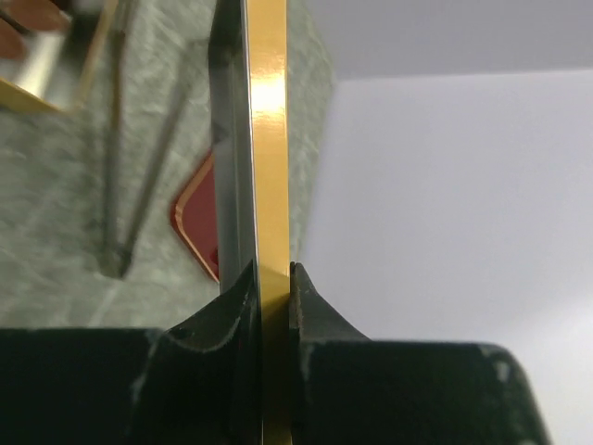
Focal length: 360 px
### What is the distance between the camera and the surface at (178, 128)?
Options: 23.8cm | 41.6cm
41.6cm

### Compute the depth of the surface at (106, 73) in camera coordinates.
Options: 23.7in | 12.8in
12.8in

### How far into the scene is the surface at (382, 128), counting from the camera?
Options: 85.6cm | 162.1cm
85.6cm

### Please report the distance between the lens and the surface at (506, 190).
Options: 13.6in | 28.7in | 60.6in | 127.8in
28.7in

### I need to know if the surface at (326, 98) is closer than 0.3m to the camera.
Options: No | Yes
No

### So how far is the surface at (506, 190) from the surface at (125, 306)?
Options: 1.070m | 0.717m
0.717m

